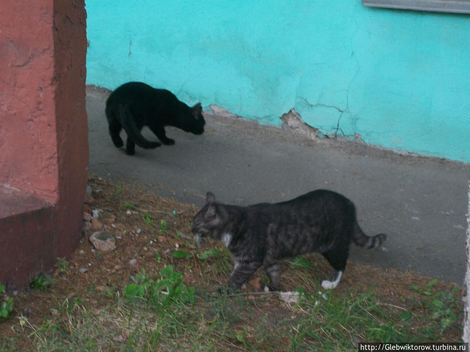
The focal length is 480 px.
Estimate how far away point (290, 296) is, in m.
3.268
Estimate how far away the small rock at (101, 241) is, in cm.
363.9
